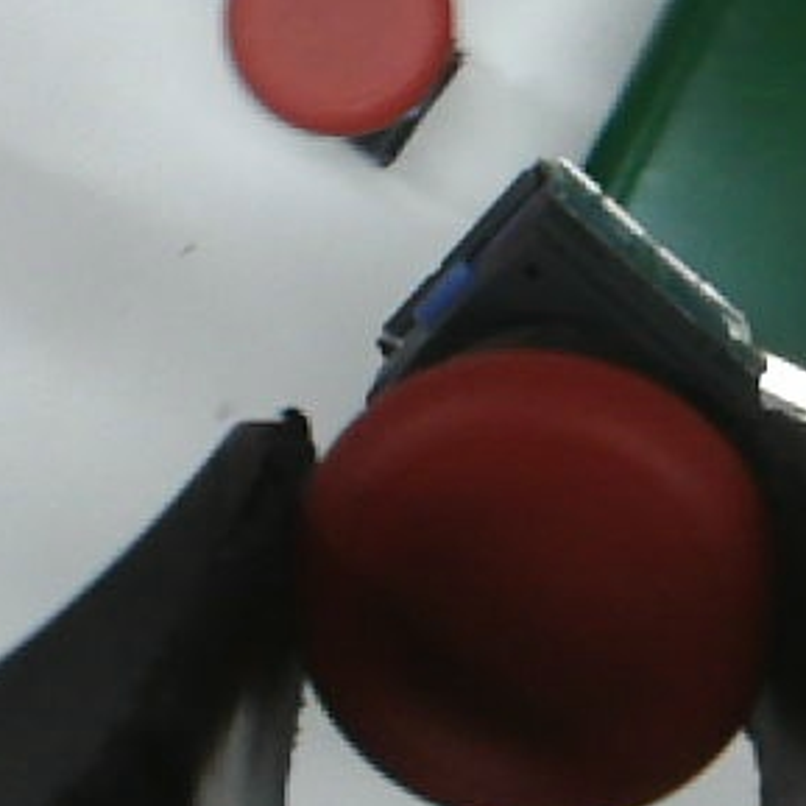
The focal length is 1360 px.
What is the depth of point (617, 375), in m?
0.106
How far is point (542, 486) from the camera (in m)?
0.101
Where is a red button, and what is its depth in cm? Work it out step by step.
Pixel: (341, 40)
Edges: (227, 19), (450, 19)
Size in pixels = 450 - 227 = 223 px
Actual size ≈ 3.7 cm
Distance from the camera = focal length * actual size / size in pixels = 1360 * 3.7 / 223 = 22.6 cm
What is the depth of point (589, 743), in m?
0.103
